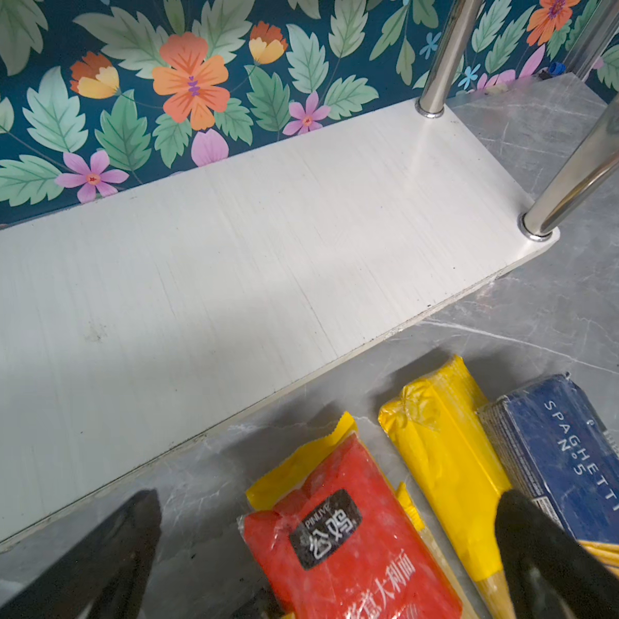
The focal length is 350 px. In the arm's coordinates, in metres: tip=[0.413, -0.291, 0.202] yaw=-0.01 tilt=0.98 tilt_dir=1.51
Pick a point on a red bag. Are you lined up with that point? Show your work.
Red bag: at (338, 549)
Going straight down, the gripper lands at: (312, 518)
Gap right in the image ≈ 0.014 m
Gap up in the image ≈ -0.013 m
Image right, in the arm's axes = (cos(yaw), sin(yaw)) = (cos(-0.01), sin(-0.01)) = (1.000, -0.010)
Image up, in the arm's axes = (-sin(yaw), cos(yaw)) = (0.010, 1.000)
Move = gap right · image right + gap up · image up = 0.014 · (1.000, -0.010) + (-0.013) · (0.010, 1.000) = (0.014, -0.013) m
Goal = tip + move = (0.413, -0.291) + (0.014, -0.013) = (0.427, -0.304) m
Distance to move = √(0.014² + (-0.013)²) = 0.019 m
Lined up (within 0.02 m)? 0.019 < 0.02, so yes
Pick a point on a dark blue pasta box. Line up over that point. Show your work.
Dark blue pasta box: at (558, 456)
Going straight down, the gripper lands at: (312, 518)
Gap right in the image ≈ 0.161 m
Gap up in the image ≈ 0.033 m
Image right, in the arm's axes = (cos(yaw), sin(yaw)) = (cos(-0.01), sin(-0.01)) = (1.000, -0.010)
Image up, in the arm's axes = (-sin(yaw), cos(yaw)) = (0.010, 1.000)
Move = gap right · image right + gap up · image up = 0.161 · (1.000, -0.010) + 0.033 · (0.010, 1.000) = (0.161, 0.031) m
Goal = tip + move = (0.413, -0.291) + (0.161, 0.031) = (0.574, -0.260) m
Distance to move = √(0.161² + 0.031²) = 0.164 m
Lined up already (within 0.02 m)? 0.164 ≥ 0.02, so no
